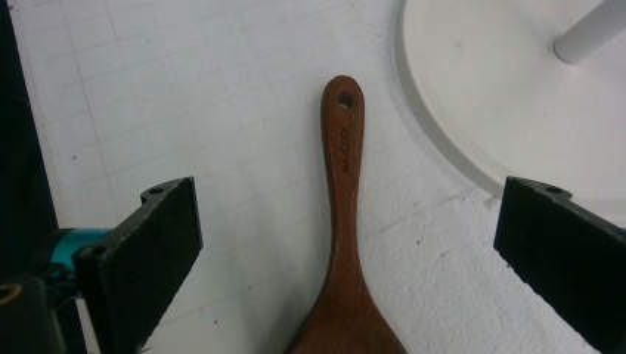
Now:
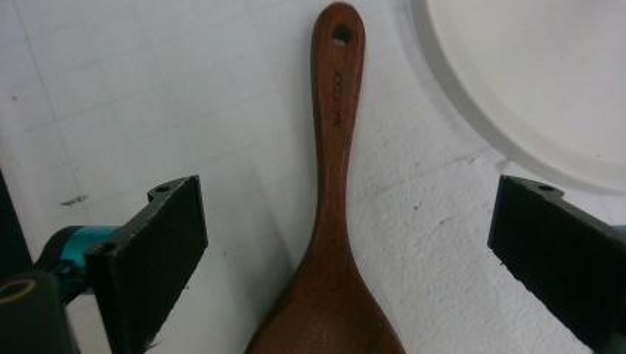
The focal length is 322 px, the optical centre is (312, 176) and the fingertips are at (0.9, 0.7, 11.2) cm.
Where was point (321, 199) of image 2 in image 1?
[335, 234]
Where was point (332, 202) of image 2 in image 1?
[346, 237]
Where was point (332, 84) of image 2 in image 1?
[340, 138]
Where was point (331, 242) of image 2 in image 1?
[346, 272]
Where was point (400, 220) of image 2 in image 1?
[405, 253]
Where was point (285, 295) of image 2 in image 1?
[306, 323]
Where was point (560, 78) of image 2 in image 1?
[526, 129]
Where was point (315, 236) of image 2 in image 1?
[331, 267]
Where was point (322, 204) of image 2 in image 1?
[337, 238]
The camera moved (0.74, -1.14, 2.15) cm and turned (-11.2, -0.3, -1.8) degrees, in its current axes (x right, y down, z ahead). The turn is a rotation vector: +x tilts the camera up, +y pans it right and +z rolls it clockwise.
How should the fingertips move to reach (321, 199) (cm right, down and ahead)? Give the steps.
Match in image 1: (335, 234)
Lens distortion: small
With the camera's turn undone = (335, 234) rotated by (11.2, 0.3, 1.8) degrees = (335, 171)
Disparity in y = 171 - 199 = -28 px
Pixels from centre = 171 - 176 = -5 px
Depth = (focal length * move down - pixels from centre * move ahead) / disparity = (322 * (-1.14) - (-5) * 2.15) / (-28) = (-367.08 - (-10.75)) / (-28) = -356.33 / (-28) = 12.7 cm
Right of the camera = (x - centre x) * depth / focal length = (321 - 312) * 12.7 / 322 = 0.4 cm
Down from the camera = (y - centre y) * depth / focal length = (199 - 176) * 12.7 / 322 = 0.9 cm
From the fingertips = (right, down, depth) - fingertips = (0.4, 0.9, 12.7) - (0.9, 0.7, 11.2) = (-0.5, 0.2, 1.5) cm
Between the fingers? maybe
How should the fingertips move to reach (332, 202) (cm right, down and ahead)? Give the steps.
Match in image 1: (346, 237)
Lens distortion: small
With the camera's turn undone = (346, 237) rotated by (11.2, 0.3, 1.8) degrees = (346, 174)
Disparity in y = 174 - 202 = -28 px
Pixels from centre = 174 - 176 = -2 px
Depth = (focal length * move down - pixels from centre * move ahead) / disparity = (322 * (-1.14) - (-2) * 2.15) / (-28) = (-367.08 - (-4.3)) / (-28) = -362.78 / (-28) = 13.0 cm
Right of the camera = (x - centre x) * depth / focal length = (332 - 312) * 13.0 / 322 = 0.8 cm
Down from the camera = (y - centre y) * depth / focal length = (202 - 176) * 13.0 / 322 = 1.0 cm
From the fingertips = (right, down, depth) - fingertips = (0.8, 1.0, 13.0) - (0.9, 0.7, 11.2) = (-0.1, 0.3, 1.8) cm
Between the fingers? no
